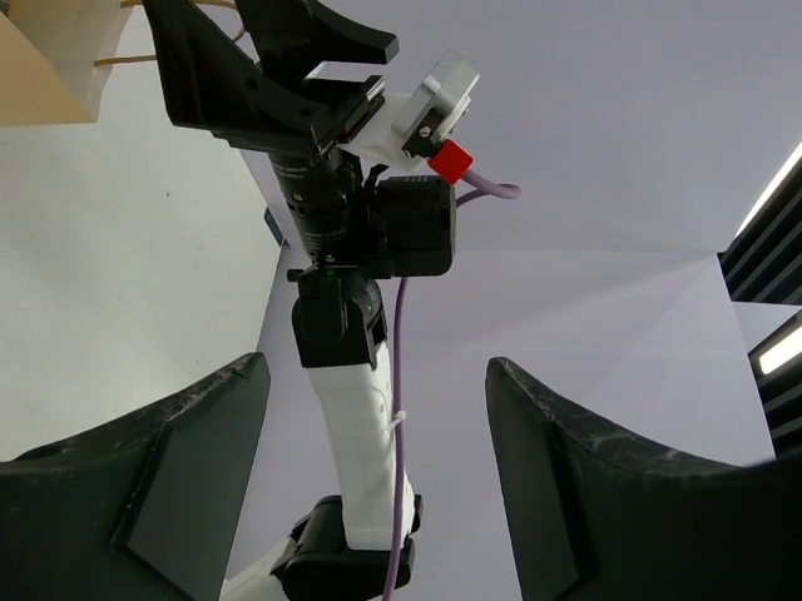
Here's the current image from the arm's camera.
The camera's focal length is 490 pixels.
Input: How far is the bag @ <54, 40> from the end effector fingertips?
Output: 14in
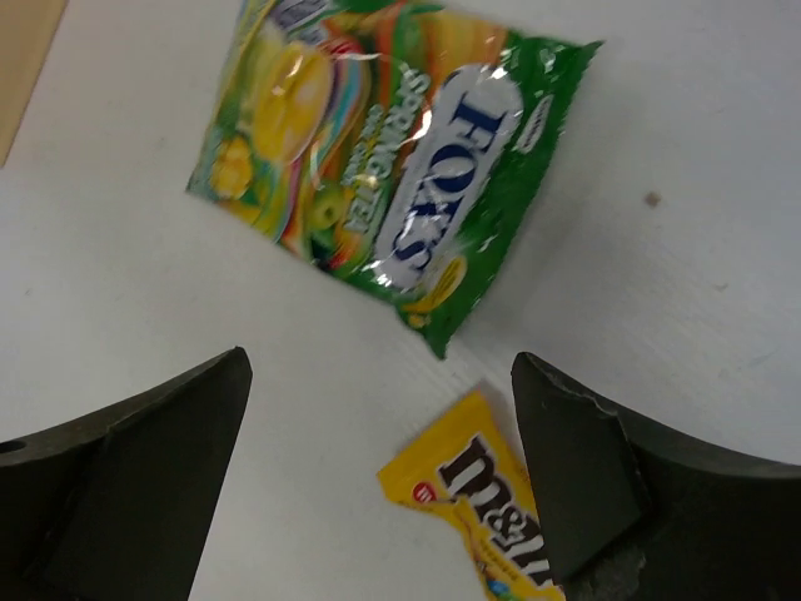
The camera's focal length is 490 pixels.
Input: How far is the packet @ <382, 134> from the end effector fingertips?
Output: 4in
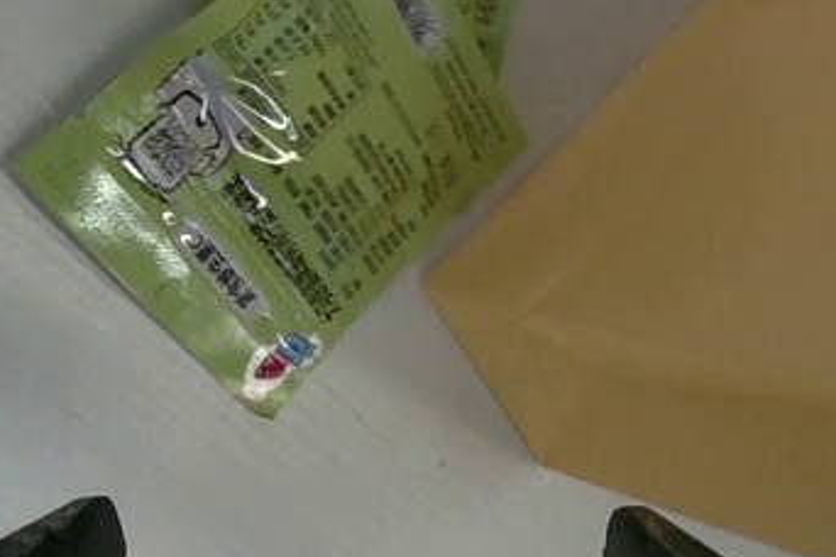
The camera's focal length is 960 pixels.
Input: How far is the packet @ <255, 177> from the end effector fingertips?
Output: 4in
